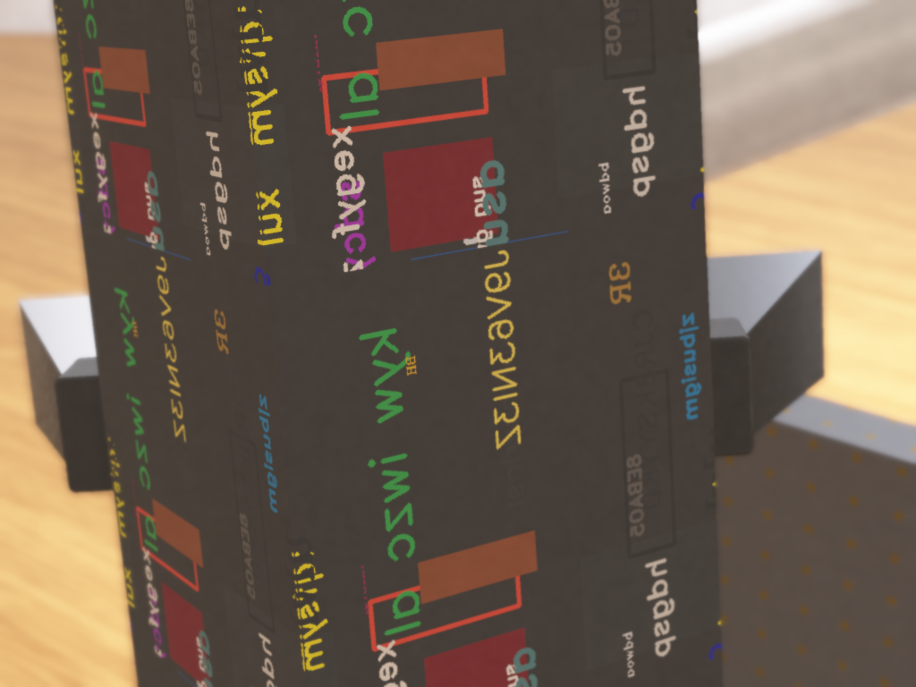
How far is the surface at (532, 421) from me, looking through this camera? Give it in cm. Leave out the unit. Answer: 23.5
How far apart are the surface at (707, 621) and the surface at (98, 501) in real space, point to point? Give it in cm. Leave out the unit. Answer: 198.2
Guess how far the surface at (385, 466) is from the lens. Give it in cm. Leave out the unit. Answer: 22.4
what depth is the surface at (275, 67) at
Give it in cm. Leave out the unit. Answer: 20.7
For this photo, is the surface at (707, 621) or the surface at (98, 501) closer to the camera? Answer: surface at (707, 621)
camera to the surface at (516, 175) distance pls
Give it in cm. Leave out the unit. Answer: 22.7
